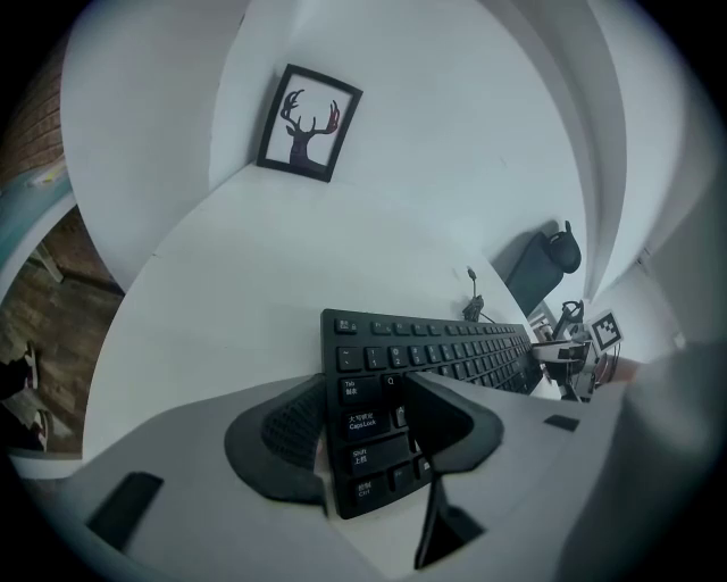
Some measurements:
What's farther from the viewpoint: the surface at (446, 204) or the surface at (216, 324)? the surface at (446, 204)
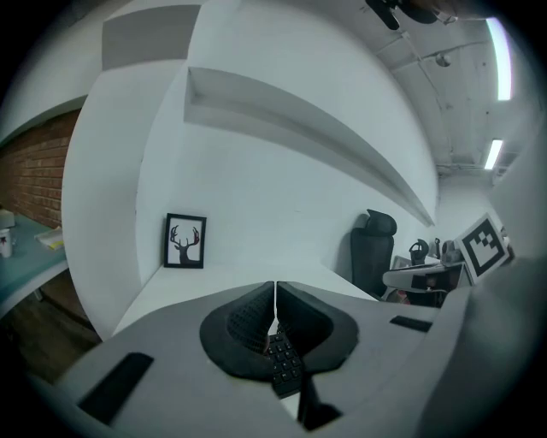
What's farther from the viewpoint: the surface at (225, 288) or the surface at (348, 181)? the surface at (348, 181)
